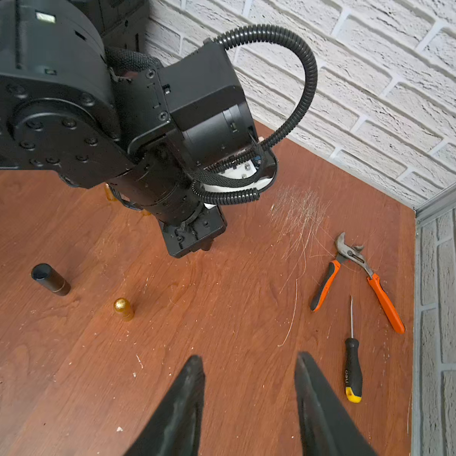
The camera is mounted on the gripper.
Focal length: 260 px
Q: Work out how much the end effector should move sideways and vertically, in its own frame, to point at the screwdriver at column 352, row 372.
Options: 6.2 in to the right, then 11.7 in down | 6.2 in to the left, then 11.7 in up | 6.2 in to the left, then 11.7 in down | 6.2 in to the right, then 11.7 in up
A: 6.2 in to the right, then 11.7 in down
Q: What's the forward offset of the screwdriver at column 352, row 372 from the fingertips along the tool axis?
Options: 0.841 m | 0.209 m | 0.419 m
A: 0.209 m
